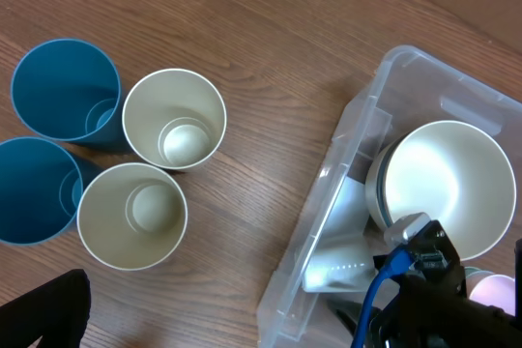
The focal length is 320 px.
the dark blue cup at pixel (66, 82) position wrt fingertips: 7.5 inches left, 0.6 inches up, 10.4 inches forward.
the container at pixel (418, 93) forward separation from fingertips along the approach axis: 13.2 inches.
hand lateral shift for the container: 8.6 inches right.
